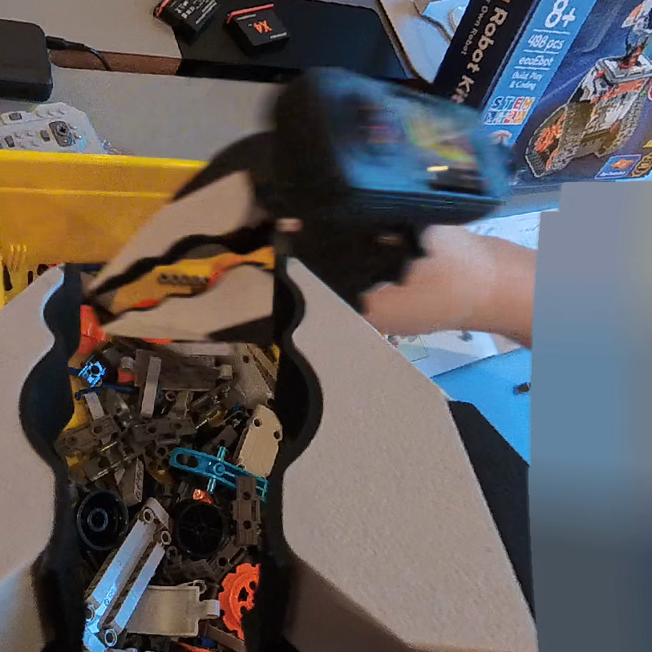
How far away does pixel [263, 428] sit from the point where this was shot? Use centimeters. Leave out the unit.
40.4

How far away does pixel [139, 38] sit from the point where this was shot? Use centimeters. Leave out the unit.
52.2

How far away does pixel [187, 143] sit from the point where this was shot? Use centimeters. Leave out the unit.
50.4

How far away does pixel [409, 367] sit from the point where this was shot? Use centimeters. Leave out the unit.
10.5

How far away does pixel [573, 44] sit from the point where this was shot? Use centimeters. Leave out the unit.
56.1

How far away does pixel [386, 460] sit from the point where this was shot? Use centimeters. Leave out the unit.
8.7

